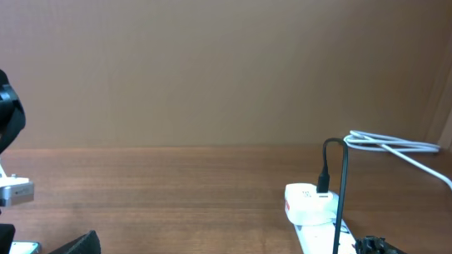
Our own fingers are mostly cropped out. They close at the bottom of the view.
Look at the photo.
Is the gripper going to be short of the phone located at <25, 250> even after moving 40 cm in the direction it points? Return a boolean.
false
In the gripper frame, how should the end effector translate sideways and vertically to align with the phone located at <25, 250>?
left by 25.8 cm, down by 18.3 cm
